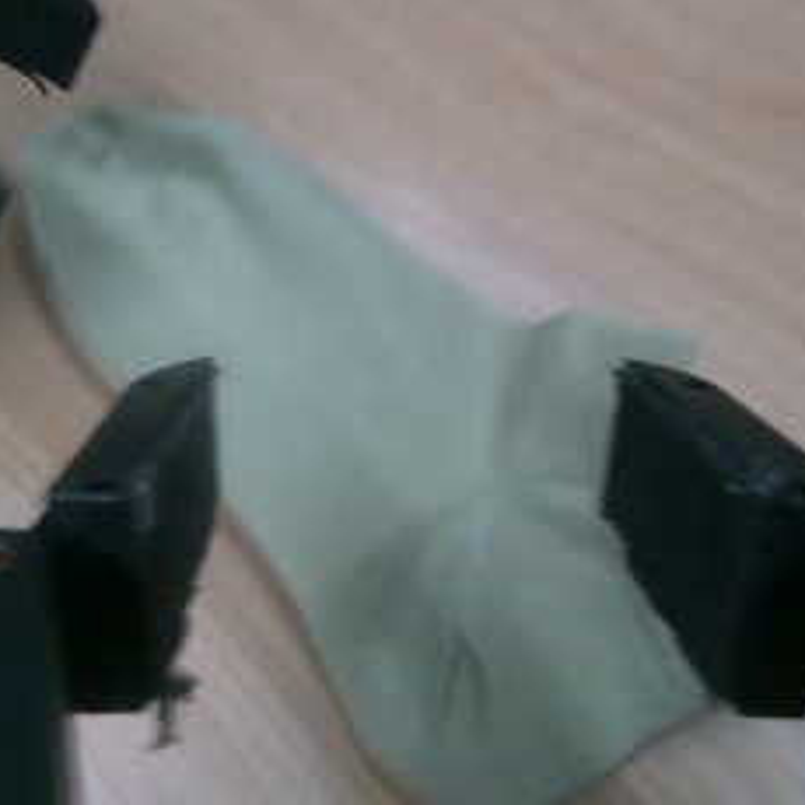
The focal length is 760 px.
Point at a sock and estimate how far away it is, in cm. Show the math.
Pixel: (369, 456)
Edge pixels: (229, 125), (660, 729)
Size in the image = √((660 − 229)² + (729 − 125)²) = 742 px
Actual size ≈ 17.2 cm
Distance from the camera = focal length × actual size ÷ size in the image = 760 × 17.2 ÷ 742 = 17.6 cm
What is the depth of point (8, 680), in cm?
5.4
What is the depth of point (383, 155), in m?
0.212
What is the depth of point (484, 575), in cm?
15.4
